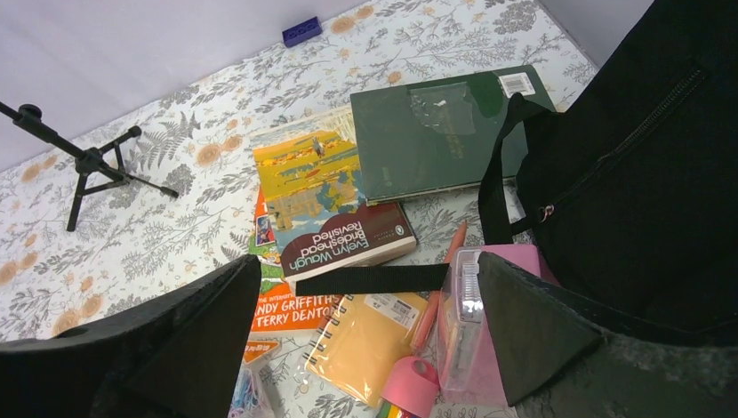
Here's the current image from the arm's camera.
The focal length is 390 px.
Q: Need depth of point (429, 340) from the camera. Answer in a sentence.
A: The range from the camera to point (429, 340) is 345 millimeters.
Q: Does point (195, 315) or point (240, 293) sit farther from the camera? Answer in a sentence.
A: Given point (195, 315) and point (240, 293), the farther one from the lens is point (240, 293).
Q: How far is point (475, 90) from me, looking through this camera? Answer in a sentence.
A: Point (475, 90) sits 433 millimeters from the camera.
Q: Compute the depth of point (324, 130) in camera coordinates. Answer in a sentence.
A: From where the picture was taken, point (324, 130) is about 445 millimeters away.
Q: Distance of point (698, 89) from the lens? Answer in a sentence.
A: The depth at point (698, 89) is 171 millimeters.
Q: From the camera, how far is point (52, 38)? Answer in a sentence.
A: Point (52, 38) appears at a camera distance of 550 millimeters.
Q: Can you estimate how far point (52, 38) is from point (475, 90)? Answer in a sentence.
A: A straight line from point (475, 90) to point (52, 38) would be 595 millimeters long.
